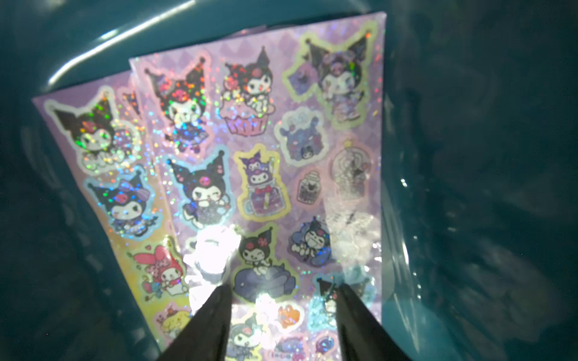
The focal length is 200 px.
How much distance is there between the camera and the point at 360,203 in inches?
3.20

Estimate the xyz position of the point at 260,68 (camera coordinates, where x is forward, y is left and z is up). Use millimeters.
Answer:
(69, 8, 35)

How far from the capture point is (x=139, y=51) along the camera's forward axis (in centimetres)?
6.9

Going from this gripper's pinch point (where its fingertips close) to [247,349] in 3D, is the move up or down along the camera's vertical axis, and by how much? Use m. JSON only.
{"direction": "down", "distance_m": 0.027}

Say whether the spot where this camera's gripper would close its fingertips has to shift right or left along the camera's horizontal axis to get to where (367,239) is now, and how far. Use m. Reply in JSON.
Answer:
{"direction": "right", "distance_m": 0.035}

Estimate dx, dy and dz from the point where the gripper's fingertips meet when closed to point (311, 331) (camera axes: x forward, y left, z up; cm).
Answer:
(0.1, -1.3, -1.7)

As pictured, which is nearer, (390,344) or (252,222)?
(390,344)

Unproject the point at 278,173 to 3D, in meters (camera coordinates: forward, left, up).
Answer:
(0.078, 0.002, 0.002)

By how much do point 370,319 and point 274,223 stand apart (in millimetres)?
46

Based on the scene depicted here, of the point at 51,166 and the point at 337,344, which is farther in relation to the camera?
the point at 337,344

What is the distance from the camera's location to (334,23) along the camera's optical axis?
6.5 cm

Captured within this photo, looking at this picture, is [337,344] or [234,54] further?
[337,344]

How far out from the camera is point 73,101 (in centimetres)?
7.2

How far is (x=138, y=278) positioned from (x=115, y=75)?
0.254 ft

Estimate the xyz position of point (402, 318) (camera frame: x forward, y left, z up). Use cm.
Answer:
(9.4, -5.6, -6.0)

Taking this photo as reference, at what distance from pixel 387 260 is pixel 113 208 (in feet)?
0.38

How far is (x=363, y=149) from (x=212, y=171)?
0.06 metres

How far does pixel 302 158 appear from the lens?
7.6 centimetres

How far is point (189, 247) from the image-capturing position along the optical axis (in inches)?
3.35

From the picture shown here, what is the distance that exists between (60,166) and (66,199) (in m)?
0.01

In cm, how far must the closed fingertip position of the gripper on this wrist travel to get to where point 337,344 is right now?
3.6

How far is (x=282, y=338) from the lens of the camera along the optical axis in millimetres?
97

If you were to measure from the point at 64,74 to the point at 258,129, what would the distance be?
7.0cm

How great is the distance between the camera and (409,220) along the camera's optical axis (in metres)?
0.08

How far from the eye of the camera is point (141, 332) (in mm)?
96
